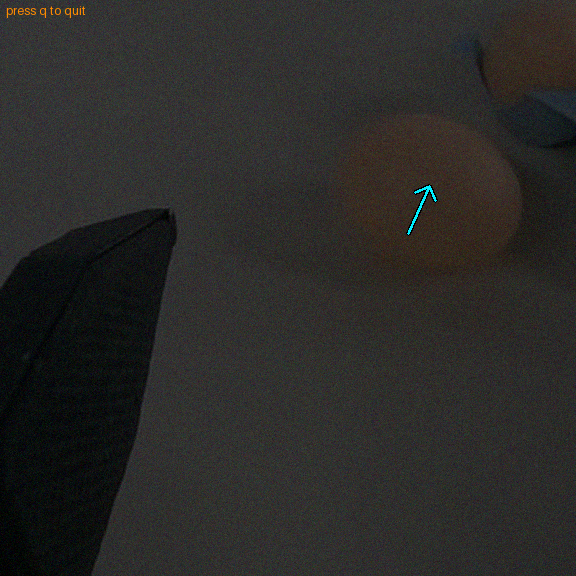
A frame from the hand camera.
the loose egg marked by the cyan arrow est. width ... 5 cm
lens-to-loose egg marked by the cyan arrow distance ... 18 cm
